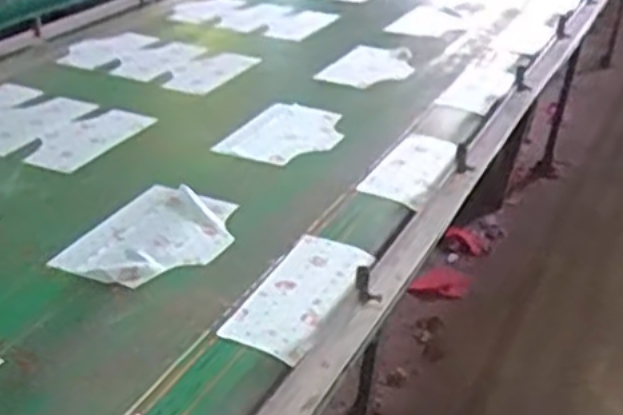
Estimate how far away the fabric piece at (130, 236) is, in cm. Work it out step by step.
Edges: (50, 268), (237, 206)
Physical span: about 32.8 cm
Span in the image = sqrt((237 - 50)^2 + (268 - 206)^2) = 197 px
Focal length: about 820 px
Depth = focal length * physical span / span in the image = 820 * 32.8 / 197 = 136.5 cm
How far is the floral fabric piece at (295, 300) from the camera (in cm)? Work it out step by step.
Edges: (338, 242), (255, 349)
Physical span: about 20.5 cm
Span in the image = sqrt((338 - 255)^2 + (349 - 242)^2) = 135 px
Depth = focal length * physical span / span in the image = 820 * 20.5 / 135 = 124.5 cm
